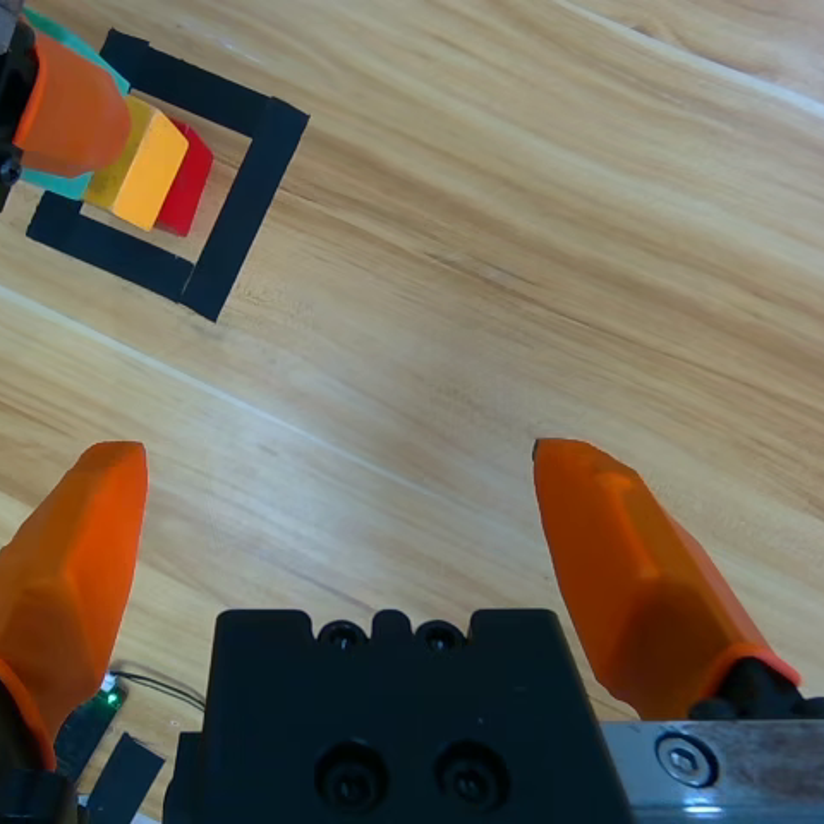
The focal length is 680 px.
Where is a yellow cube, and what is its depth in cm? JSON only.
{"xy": [133, 187], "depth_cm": 24.0}
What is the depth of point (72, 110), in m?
0.162
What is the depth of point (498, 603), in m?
0.309
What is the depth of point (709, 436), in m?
0.294
